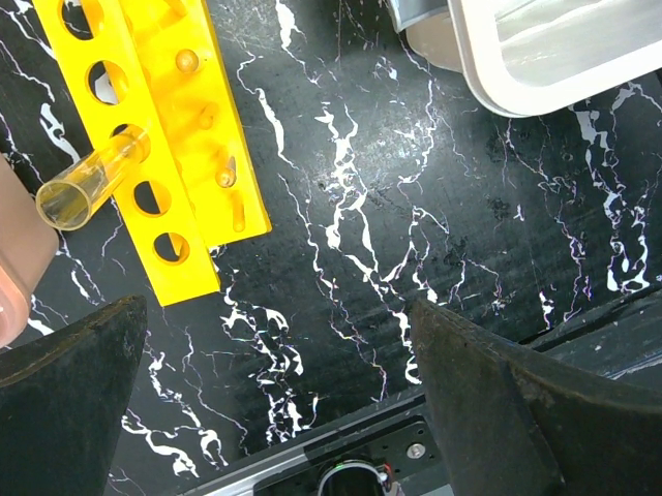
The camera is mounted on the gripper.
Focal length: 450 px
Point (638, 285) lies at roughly 0.452m from the camera.
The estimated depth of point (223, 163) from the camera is 0.314m.
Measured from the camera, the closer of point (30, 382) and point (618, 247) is point (30, 382).
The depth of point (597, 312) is 0.457m.
